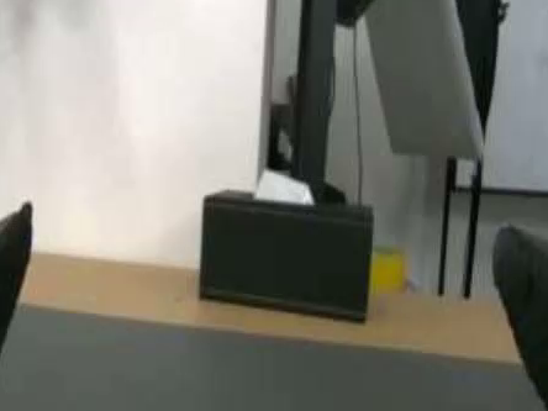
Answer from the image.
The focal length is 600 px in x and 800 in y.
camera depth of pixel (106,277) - 0.78m.
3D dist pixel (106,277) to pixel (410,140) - 1.58m.
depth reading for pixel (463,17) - 1.94m.
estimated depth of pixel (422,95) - 2.04m.
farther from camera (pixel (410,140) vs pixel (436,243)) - Pixel (436,243).
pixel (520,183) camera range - 2.85m.
